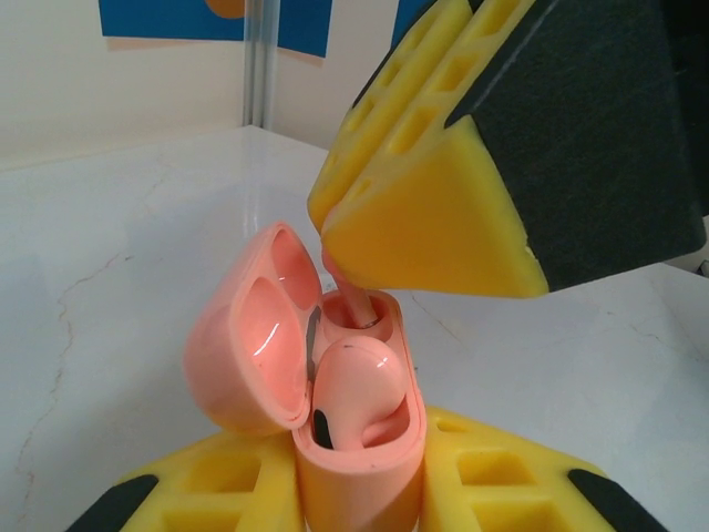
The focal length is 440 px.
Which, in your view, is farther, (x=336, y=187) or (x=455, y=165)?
(x=336, y=187)

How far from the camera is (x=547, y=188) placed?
0.218 ft

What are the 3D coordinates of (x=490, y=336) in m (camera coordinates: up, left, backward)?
(-0.058, -0.107, -0.345)

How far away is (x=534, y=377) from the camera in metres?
0.311

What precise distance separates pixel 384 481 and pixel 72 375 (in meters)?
0.252

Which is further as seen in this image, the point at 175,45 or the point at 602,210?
the point at 175,45

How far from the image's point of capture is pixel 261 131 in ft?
2.406

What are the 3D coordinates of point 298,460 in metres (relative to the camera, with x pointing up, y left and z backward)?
(-0.030, 0.009, -0.065)

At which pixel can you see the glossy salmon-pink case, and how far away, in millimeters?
(357, 478), 60 millimeters

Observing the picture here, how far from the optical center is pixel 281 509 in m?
0.056

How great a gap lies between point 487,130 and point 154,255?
0.358 meters

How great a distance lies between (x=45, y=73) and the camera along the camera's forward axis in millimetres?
485

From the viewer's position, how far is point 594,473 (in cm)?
6.1

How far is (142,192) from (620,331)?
488mm

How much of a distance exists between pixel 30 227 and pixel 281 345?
40.0 centimetres

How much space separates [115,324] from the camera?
0.288m

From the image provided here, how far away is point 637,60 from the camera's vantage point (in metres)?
0.061

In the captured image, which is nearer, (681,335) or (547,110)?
(547,110)
